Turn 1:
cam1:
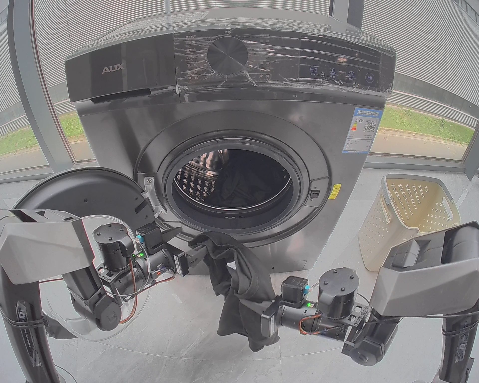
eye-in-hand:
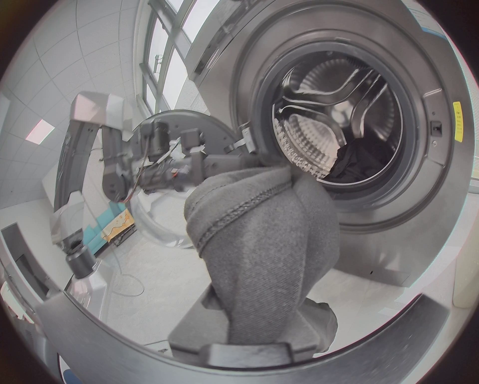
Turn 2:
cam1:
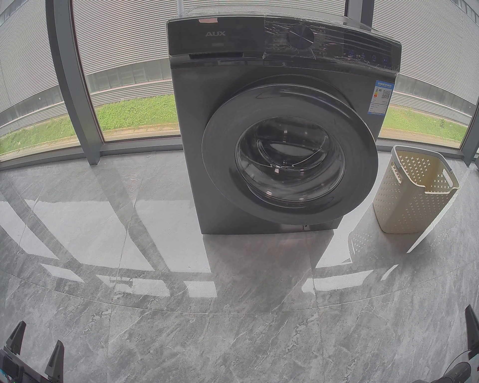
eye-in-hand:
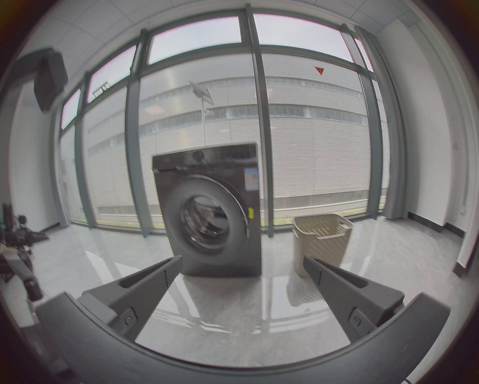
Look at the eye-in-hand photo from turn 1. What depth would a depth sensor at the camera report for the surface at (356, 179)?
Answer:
The surface at (356, 179) sits 26.3 centimetres from the camera.
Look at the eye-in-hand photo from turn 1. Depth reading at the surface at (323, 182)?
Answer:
The distance from the camera to the surface at (323, 182) is 31.9 centimetres.
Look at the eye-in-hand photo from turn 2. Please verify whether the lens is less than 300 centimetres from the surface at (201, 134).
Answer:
Yes.
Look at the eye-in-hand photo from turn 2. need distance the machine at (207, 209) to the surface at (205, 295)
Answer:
As the crow flies, the machine at (207, 209) to the surface at (205, 295) is 53.1 centimetres.
